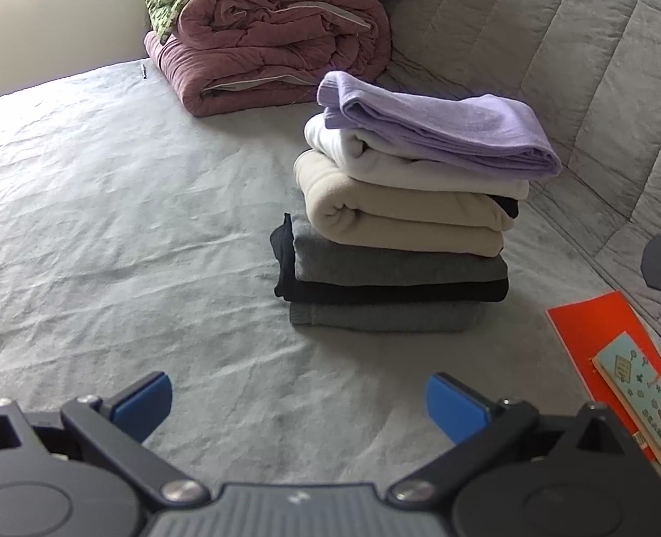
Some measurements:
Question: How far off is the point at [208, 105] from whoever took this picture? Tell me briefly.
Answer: Looks like 0.749 metres.

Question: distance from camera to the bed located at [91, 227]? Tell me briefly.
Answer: The depth is 0.467 metres.

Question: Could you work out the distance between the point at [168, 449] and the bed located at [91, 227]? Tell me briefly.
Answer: Straight line: 0.339 metres.

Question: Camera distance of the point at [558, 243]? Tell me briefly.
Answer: The camera is 0.532 metres from the point at [558, 243].

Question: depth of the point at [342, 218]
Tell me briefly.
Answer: Maybe 0.324 metres.

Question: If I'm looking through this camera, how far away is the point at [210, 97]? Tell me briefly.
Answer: That's 0.749 metres.

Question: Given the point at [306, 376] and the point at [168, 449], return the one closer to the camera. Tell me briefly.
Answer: Going with the point at [168, 449].

